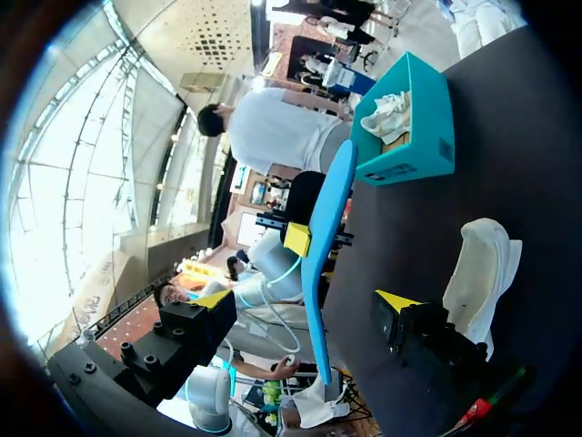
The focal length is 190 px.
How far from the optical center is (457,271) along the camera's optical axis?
0.198 m

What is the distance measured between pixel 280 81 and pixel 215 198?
4.909 m

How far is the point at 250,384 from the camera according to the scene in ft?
4.756

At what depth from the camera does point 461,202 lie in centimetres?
28.6

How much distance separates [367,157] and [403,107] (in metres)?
0.263

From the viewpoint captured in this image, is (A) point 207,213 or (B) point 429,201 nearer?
(B) point 429,201

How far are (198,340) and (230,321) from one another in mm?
41

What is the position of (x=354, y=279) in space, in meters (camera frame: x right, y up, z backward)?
(0.189, -0.208, -0.688)

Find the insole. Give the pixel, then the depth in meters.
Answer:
(329, 209), 0.144 meters

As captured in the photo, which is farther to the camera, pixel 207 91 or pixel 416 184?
pixel 207 91

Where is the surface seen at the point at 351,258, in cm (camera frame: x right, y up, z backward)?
(19.2, -13.9, -75.7)

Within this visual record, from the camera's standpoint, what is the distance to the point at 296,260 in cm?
43.8

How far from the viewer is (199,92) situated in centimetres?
439.0

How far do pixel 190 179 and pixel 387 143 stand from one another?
663.2 centimetres

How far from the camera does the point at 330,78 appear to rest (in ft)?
7.446

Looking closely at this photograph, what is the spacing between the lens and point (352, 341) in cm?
56.3

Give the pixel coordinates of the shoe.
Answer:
(482, 264)

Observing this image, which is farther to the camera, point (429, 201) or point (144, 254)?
point (144, 254)

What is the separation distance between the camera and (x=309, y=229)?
0.617 feet
